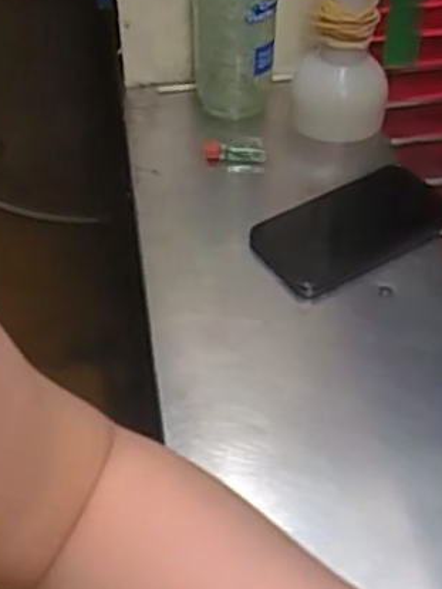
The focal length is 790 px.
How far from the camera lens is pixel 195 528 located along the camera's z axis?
339mm

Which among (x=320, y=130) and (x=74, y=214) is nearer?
(x=320, y=130)

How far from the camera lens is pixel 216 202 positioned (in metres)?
0.673

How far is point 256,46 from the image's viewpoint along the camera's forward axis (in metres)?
0.686

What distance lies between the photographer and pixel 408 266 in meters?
0.622

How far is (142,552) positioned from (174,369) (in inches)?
8.72

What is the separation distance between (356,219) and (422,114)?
0.617ft

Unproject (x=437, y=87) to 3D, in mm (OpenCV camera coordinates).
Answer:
(234, -224, 857)

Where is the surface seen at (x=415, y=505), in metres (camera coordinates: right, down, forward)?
(0.115, 0.124, 0.489)

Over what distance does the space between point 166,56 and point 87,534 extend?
0.519m

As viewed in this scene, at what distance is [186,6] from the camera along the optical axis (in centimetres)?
68.3

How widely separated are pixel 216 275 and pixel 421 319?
15.4 centimetres

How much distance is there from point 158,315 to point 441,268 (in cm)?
23.7

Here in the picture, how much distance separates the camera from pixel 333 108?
0.701 m

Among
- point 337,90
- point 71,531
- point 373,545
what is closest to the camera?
point 71,531

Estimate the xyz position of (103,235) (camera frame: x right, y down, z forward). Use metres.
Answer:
(-0.254, -0.127, 1.687)

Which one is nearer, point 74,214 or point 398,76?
point 398,76

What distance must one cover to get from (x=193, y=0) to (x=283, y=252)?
0.842 feet

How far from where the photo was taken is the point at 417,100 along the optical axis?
0.861m

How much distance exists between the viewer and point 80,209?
171.7 cm

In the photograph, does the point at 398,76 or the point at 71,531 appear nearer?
the point at 71,531

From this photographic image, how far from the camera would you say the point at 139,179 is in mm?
680

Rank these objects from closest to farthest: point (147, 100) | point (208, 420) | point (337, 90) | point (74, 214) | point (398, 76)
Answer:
point (208, 420)
point (337, 90)
point (147, 100)
point (398, 76)
point (74, 214)
